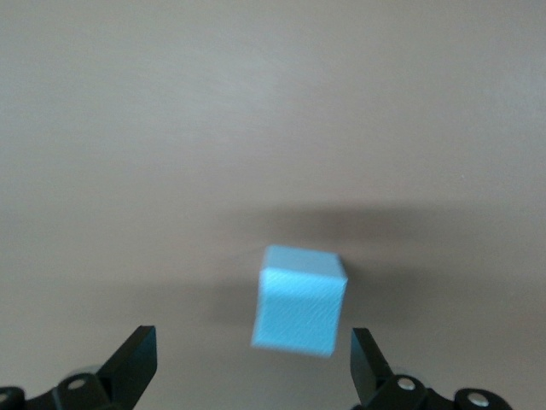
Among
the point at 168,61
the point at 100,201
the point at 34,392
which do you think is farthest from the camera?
the point at 34,392

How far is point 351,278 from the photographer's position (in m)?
0.30

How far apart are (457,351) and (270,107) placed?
286 mm

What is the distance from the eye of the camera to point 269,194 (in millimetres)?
295

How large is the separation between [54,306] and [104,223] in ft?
0.34

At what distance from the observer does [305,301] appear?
232 mm

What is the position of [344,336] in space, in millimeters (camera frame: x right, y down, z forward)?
(66, 123, 315)

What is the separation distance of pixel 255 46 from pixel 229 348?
0.912ft

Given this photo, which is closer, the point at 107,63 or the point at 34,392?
the point at 107,63

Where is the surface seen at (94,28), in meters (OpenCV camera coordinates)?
(-0.153, -0.152, 0.277)

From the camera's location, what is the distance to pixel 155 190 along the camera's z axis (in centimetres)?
29.9

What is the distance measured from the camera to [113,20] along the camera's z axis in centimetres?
27.5

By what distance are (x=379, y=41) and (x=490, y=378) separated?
0.33 meters

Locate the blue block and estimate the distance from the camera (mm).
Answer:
[299,299], 232 mm

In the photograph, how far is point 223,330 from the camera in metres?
0.32

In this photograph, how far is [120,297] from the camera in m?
0.32

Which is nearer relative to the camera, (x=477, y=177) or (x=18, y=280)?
(x=477, y=177)

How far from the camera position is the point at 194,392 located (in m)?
0.33
